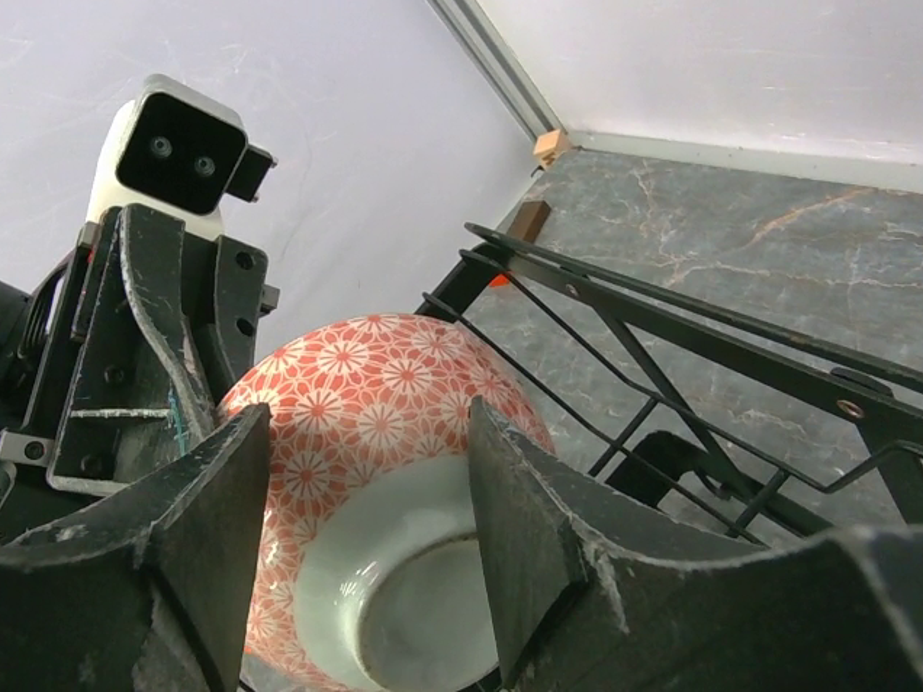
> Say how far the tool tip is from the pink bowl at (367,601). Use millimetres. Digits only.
41
